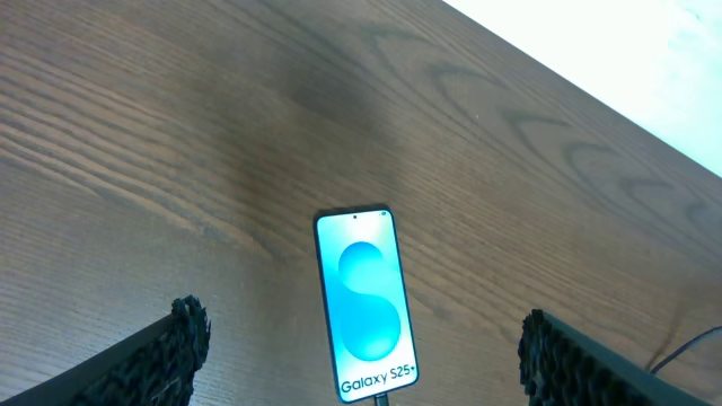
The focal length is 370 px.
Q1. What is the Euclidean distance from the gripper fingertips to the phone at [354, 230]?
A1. Close to 9.2in.

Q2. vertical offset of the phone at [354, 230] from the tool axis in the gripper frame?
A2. Move 3.7in down.

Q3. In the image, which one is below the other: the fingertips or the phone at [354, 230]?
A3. In the image, the fingertips are below the phone at [354, 230].

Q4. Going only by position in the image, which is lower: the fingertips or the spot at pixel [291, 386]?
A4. In the image, the spot at pixel [291, 386] appears lower than the fingertips.

